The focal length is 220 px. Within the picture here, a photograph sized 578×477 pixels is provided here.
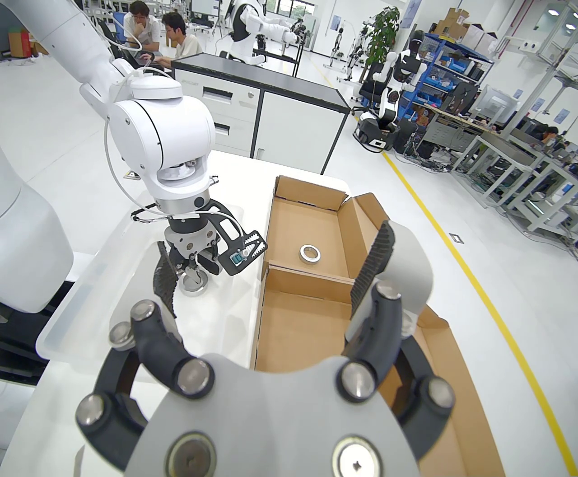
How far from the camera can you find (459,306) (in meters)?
1.521

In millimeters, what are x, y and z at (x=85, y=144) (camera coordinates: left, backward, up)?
(1792, -1948, 790)

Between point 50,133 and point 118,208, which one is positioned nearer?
point 118,208

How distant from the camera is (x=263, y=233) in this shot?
536 millimetres

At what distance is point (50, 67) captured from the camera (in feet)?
10.215

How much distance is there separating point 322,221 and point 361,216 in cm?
11.4

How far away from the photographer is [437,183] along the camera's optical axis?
10.093 ft

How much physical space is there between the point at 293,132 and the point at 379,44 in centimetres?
487.2

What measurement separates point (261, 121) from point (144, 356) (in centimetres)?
104.0

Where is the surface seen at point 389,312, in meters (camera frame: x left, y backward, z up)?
(-0.037, -0.072, -0.028)

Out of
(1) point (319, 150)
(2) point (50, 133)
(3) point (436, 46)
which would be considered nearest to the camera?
(1) point (319, 150)

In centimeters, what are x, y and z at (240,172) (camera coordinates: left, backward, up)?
(12.7, -70.2, 18.4)

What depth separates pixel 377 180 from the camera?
8.796 ft

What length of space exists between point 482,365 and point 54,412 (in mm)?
1925

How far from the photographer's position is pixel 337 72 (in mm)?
5338

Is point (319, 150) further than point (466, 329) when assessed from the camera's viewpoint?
No

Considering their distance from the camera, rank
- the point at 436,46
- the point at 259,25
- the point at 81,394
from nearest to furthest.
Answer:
the point at 81,394, the point at 259,25, the point at 436,46

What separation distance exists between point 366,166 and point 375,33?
333.9 centimetres

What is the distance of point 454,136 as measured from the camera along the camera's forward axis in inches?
141.37

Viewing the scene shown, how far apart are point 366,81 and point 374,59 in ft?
2.476

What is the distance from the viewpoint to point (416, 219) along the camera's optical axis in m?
2.237

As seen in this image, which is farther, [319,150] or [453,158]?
[453,158]

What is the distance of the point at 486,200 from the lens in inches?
120.60
